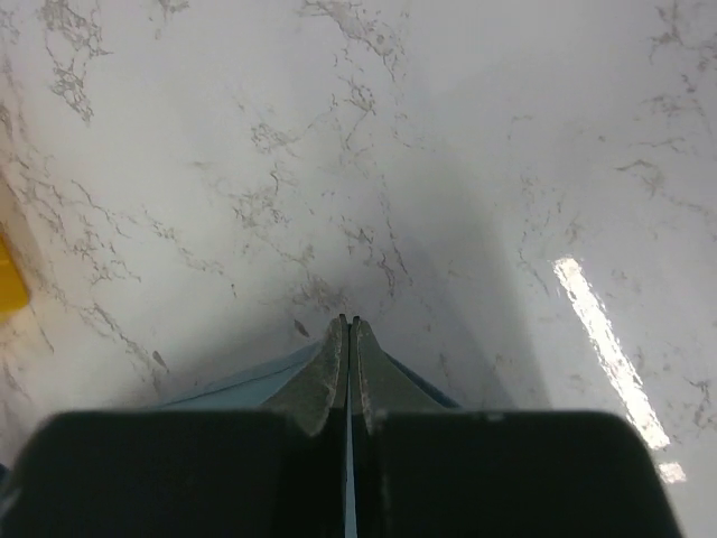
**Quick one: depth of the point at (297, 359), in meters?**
0.29 meters

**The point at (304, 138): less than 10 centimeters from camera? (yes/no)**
no

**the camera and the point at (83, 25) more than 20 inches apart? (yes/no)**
no

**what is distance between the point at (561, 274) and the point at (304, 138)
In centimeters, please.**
16 centimeters

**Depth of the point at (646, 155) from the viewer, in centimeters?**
20 centimeters

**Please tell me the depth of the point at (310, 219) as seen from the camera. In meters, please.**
0.27 meters

